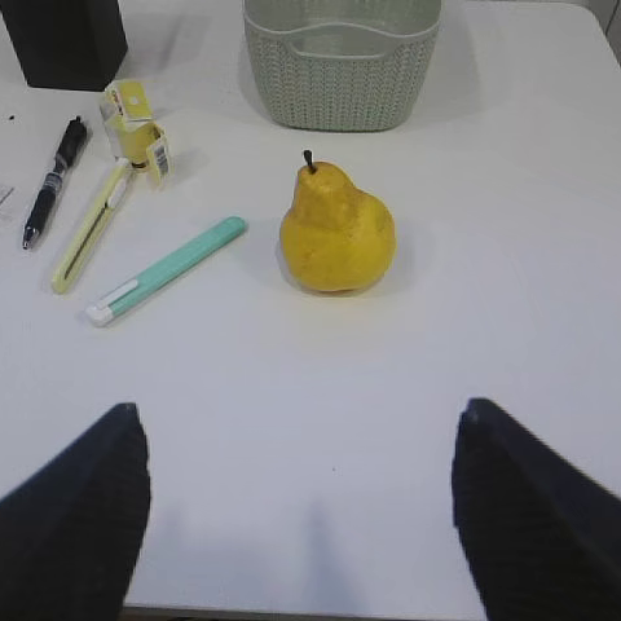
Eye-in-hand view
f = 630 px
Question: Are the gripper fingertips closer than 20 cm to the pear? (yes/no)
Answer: no

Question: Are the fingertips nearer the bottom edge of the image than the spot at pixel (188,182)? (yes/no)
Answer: yes

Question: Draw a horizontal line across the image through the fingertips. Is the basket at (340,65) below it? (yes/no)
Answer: no

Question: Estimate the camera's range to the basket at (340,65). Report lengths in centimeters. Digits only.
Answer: 47.1

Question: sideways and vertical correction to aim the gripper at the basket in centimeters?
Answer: 3.9 to the right, 2.7 up

